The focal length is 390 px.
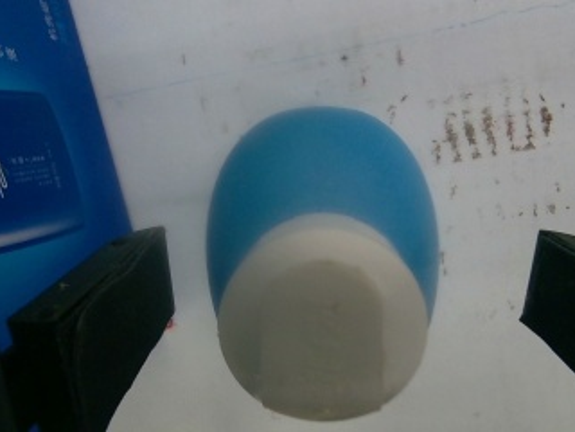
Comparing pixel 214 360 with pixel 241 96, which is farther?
pixel 214 360

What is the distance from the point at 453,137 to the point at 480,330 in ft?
0.430

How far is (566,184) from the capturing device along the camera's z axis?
230 mm

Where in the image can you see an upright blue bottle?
[322,270]

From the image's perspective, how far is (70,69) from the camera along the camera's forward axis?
0.220m

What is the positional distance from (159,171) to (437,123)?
0.174 metres

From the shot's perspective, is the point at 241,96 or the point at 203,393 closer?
the point at 241,96

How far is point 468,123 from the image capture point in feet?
0.745

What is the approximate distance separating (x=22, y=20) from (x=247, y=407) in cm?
26.8

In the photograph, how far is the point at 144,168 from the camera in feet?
0.819

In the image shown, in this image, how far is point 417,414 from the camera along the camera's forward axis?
0.904ft

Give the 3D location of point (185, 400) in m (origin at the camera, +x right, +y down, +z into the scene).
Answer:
(-0.074, 0.135, 0.288)

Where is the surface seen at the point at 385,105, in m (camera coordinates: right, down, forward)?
(0.058, -0.066, 0.229)

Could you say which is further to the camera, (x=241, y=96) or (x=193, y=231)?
(x=193, y=231)

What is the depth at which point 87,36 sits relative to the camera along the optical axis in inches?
9.23

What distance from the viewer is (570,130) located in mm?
223

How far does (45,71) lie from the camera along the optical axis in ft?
0.651

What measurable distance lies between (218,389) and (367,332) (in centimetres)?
26.4
